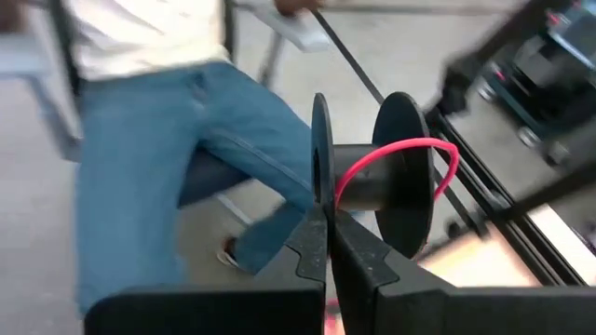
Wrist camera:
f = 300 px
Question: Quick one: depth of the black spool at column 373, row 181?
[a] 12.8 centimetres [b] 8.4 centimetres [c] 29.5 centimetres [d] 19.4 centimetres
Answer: a

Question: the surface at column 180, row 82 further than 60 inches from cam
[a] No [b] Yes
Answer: a

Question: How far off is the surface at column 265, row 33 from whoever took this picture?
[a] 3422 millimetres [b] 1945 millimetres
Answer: b

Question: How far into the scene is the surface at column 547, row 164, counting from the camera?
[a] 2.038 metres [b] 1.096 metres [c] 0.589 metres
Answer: a

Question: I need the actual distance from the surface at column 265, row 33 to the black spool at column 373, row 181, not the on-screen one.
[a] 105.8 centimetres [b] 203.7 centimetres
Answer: b

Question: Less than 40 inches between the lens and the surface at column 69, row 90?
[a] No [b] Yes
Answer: b

